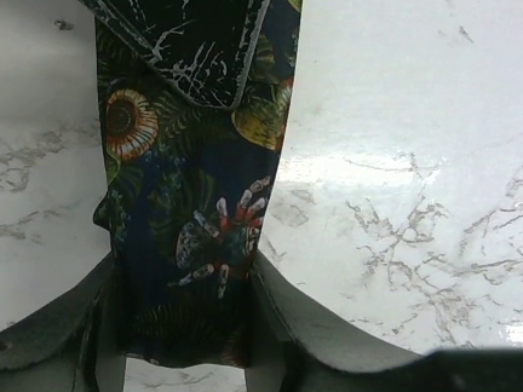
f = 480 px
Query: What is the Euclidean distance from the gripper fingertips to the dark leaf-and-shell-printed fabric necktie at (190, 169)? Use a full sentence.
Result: Measured from the fingertips, the dark leaf-and-shell-printed fabric necktie at (190, 169) is 41 mm away.
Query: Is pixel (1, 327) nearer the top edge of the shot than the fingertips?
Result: No.
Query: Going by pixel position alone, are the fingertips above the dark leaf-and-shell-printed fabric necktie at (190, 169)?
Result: No.
